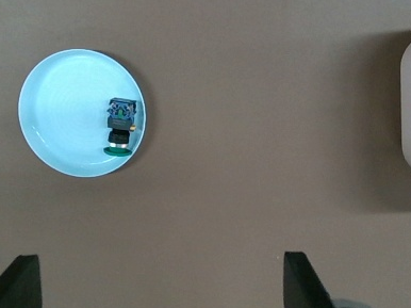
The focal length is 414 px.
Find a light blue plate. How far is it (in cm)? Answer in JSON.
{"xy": [60, 111], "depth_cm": 60.5}
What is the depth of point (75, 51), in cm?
57.3
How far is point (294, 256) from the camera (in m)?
0.143
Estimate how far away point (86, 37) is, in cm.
58.7
